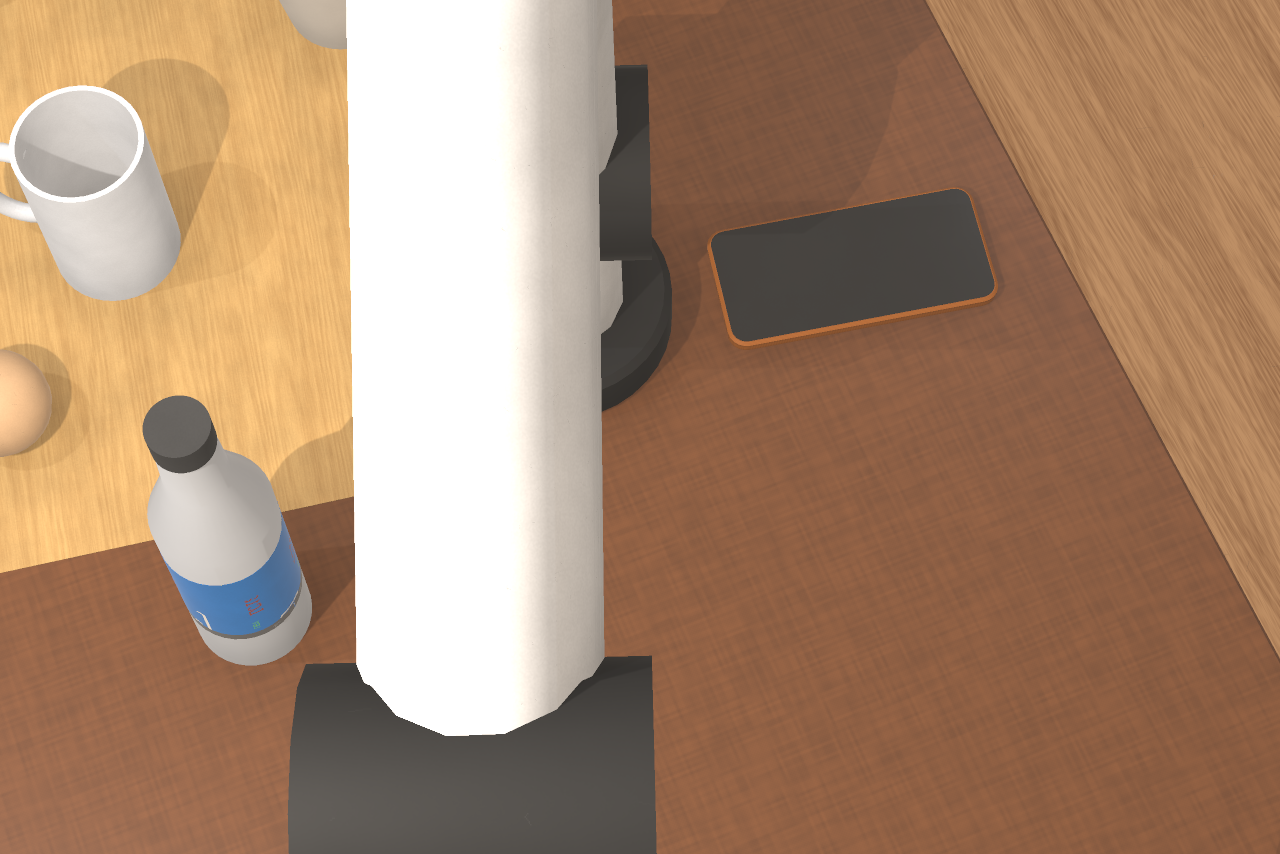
Input: depth from camera for point [356, 115]
[m] Use a full sentence.
Output: The camera is separated from point [356, 115] by 0.74 meters.
Input: Find the distance between the bottle at [223, 538] and the camera. [m] Use a full sentence.
Output: From the lens, the bottle at [223, 538] is about 1.19 meters away.
Input: How far does the camera sit from the phone at [851, 268], in m? Use a full sentence.
Output: The distance from the camera to the phone at [851, 268] is 1.41 meters.
Input: Can you tell how far point [1124, 105] is from the camera, in m? Use a full sentence.
Output: Looking through the camera, point [1124, 105] is about 2.52 meters away.
Input: How far away from the viewer does point [676, 761] sit, in m? Use a full sentence.
Output: The range from the camera to point [676, 761] is 1.31 meters.
Input: From the camera, how far is point [158, 211], in m? Use a full sentence.
Output: The distance from the camera to point [158, 211] is 1.38 meters.
Input: Find the real distance, not the image one, between the phone at [851, 268] and the bottle at [223, 538]. [m] Use a full sentence.
Output: From the phone at [851, 268] to the bottle at [223, 538] it is 0.40 meters.
